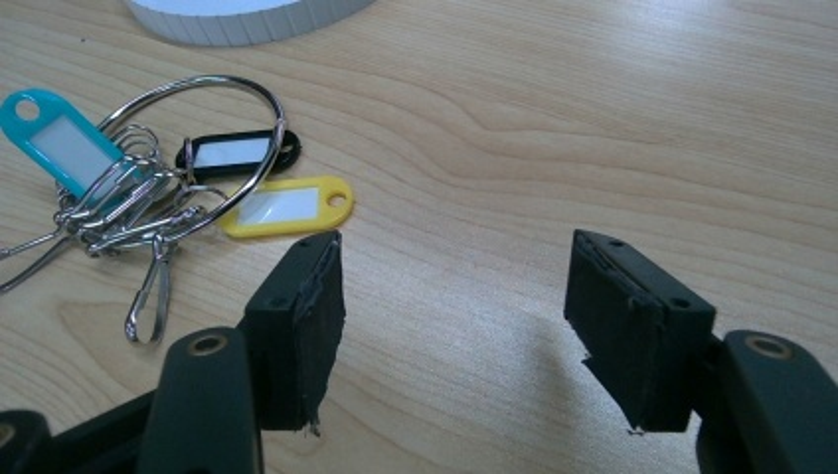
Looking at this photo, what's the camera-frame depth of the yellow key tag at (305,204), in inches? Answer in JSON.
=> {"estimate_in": 5.9}
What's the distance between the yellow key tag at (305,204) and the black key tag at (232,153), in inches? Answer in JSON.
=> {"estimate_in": 1.6}
